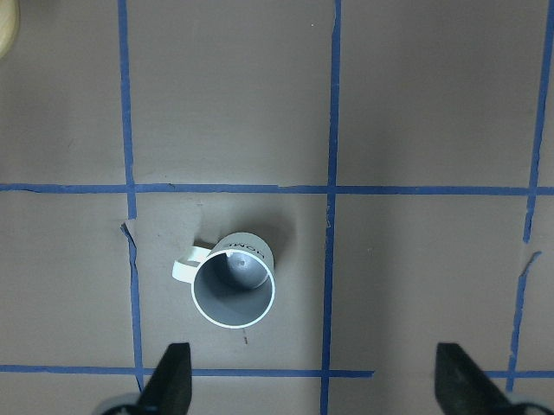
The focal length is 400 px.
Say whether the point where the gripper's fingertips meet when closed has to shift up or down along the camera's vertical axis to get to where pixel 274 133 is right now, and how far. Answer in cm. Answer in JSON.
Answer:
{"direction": "up", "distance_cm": 14.5}

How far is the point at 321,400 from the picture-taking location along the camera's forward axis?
52.6 cm

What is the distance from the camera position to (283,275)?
19.70 inches

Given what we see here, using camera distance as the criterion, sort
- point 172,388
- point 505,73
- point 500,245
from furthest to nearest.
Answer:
point 500,245 → point 505,73 → point 172,388

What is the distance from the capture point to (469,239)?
491 millimetres

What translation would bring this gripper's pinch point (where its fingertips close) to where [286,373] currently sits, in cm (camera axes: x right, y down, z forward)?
(-0.4, 15.9, 36.0)

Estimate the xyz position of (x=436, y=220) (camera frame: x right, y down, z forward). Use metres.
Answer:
(0.190, 0.017, 0.488)

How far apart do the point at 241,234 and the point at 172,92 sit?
18.4 cm

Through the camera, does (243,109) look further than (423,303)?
No

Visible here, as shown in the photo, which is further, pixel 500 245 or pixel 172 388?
pixel 500 245

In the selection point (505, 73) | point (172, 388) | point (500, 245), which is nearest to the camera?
point (172, 388)

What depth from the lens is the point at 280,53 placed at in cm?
45.8

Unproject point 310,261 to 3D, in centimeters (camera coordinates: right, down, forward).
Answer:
(3.7, 6.8, 49.7)

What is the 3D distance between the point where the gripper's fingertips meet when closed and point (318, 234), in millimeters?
334

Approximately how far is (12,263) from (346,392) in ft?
1.496

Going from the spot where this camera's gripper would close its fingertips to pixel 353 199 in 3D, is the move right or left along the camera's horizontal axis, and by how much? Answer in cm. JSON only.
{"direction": "right", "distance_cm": 7.6}

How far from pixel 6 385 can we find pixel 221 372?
0.937ft

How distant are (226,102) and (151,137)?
0.323ft

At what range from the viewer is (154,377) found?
4.73 inches

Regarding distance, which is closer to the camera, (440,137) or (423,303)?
(440,137)

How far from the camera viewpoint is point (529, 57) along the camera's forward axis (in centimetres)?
45.8

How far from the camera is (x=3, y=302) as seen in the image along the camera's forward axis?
507mm

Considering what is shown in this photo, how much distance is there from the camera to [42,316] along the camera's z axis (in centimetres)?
51.0

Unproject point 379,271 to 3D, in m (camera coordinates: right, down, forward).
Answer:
(0.123, 0.080, 0.498)

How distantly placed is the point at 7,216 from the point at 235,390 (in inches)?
14.17

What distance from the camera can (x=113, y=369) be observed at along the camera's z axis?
0.521m

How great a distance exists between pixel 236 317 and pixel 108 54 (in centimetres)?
33.1
